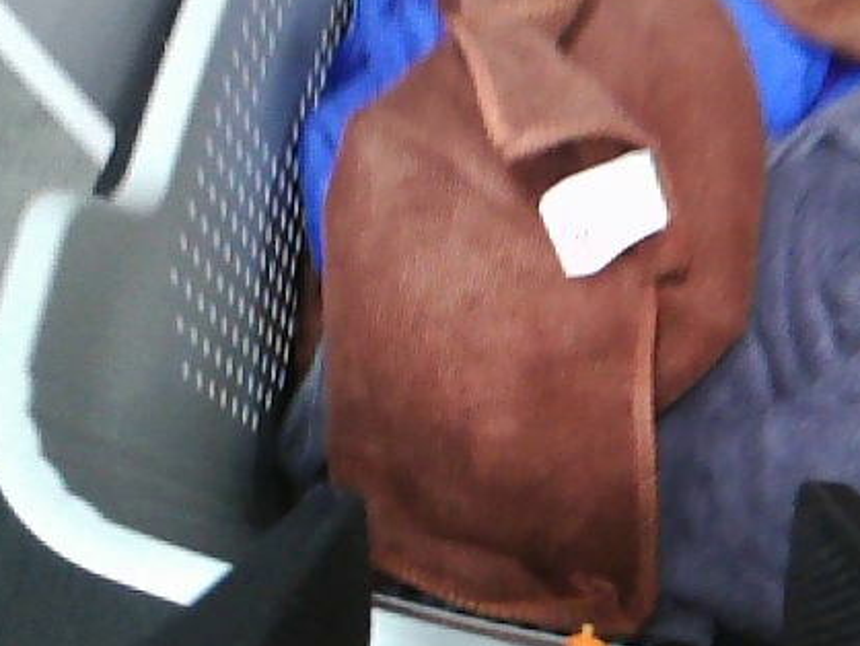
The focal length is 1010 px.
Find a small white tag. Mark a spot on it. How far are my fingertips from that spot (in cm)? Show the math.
Where the fingertips would meet: at (573, 558), depth ≈ 12.1 cm
Small white tag: at (603, 214), depth ≈ 29.0 cm
Forward = object depth − fingertip depth = 29.0 − 12.1 = 16.9 cm
Right of the fingertips ≈ 0.9 cm
Down from the fingertips ≈ -5.4 cm
Distance = √(forward² + right² + down²) = √(16.9² + 0.9² + (-5.4)²) = 17.8 cm
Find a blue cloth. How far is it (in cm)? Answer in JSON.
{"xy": [383, 40], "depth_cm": 37.5}
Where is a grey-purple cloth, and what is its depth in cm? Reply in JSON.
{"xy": [846, 379], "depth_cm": 31.9}
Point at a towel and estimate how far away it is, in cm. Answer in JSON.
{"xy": [519, 317], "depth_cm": 30.2}
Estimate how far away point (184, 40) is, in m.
0.29
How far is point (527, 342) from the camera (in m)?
0.30
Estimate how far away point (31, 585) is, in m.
0.38
